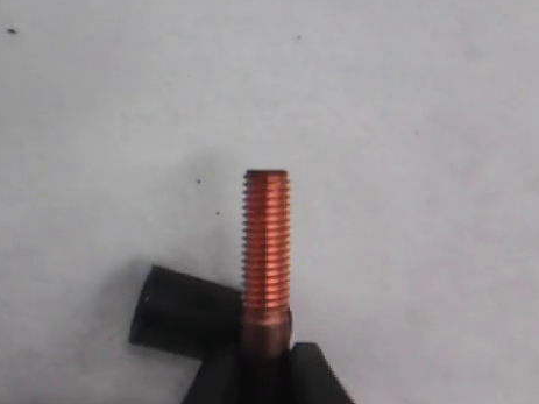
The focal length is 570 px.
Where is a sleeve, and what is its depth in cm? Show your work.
Pixel: (168, 305)
Opposite edges: (179, 354), (198, 278)
Size in pixels = √((198 − 179)² + (354 − 278)²) = 78 px
Real size ≈ 1.8 cm
Depth = focal length × real size / size in pixels = 570 × 1.8 / 78 = 13.2 cm
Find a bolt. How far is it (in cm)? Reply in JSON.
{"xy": [267, 243], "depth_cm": 10.5}
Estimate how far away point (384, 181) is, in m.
0.146
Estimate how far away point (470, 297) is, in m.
0.154
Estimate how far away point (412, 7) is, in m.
0.142
